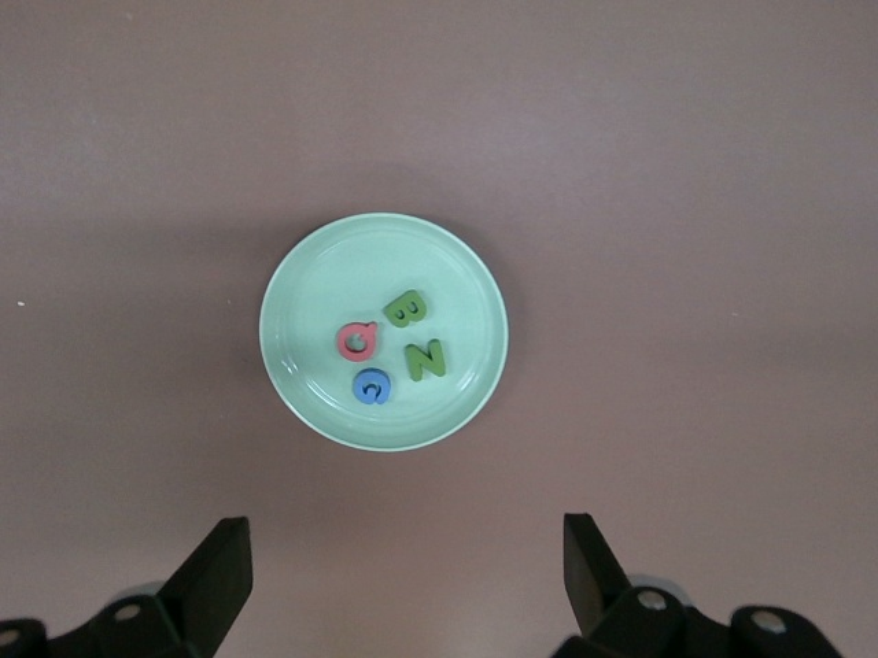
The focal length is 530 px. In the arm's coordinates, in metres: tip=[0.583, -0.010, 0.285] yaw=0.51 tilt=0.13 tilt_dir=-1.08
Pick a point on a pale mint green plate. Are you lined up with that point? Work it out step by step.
Pale mint green plate: pixel (339, 277)
Where the gripper would land: (426, 318)
Offset right in the picture ≈ -0.069 m
Offset up in the picture ≈ 0.035 m
Picture right, in the arm's axes = (cos(yaw), sin(yaw)) = (cos(0.51), sin(0.51)) = (0.873, 0.488)
Picture up, in the arm's axes = (-sin(yaw), cos(yaw)) = (-0.488, 0.873)
Move = offset right × picture right + offset up × picture up = -0.069 × (0.873, 0.488) + 0.035 × (-0.488, 0.873) = (-0.077, -0.003) m
New position = tip + move = (0.583, -0.010) + (-0.077, -0.003) = (0.506, -0.013) m
Length of the move = √((-0.077)² + (-0.003)²) = 0.077 m
Lined up (within 0.02 m)? 0.077 ≥ 0.02, so no
